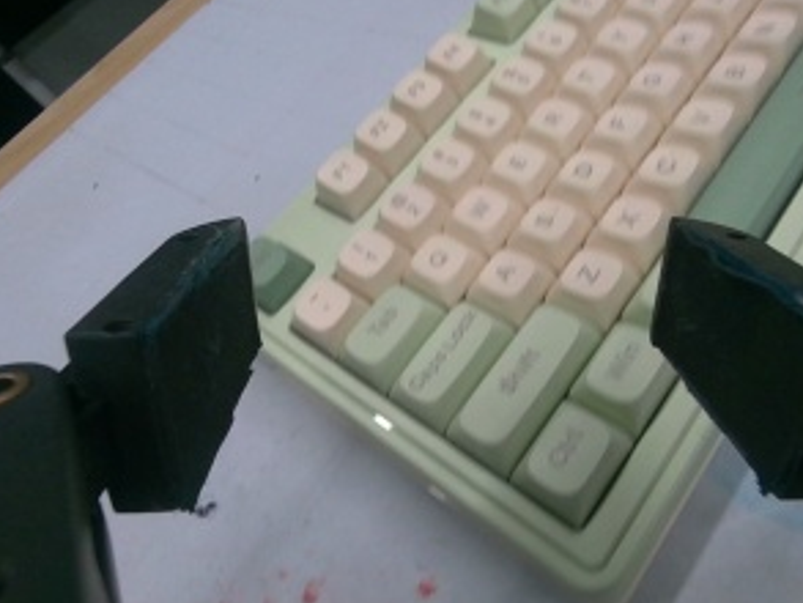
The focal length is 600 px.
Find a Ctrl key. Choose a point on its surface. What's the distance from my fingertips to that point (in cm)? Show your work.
Where the fingertips would meet: pixel (451, 271), depth ≈ 10.8 cm
Ctrl key: pixel (579, 450), depth ≈ 12.5 cm
Forward = object depth − fingertip depth = 12.5 − 10.8 = 1.7 cm
Right of the fingertips ≈ 2.8 cm
Down from the fingertips ≈ 3.7 cm
Straight-line distance = √(forward² + right² + down²) = √(1.7² + 2.8² + 3.7²) = 4.9 cm
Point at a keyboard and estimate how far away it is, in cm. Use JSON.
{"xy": [637, 97], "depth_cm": 17.1}
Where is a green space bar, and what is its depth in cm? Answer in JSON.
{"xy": [752, 185], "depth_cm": 14.6}
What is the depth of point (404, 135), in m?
0.19
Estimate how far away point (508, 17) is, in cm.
20.2
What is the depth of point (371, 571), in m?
0.15
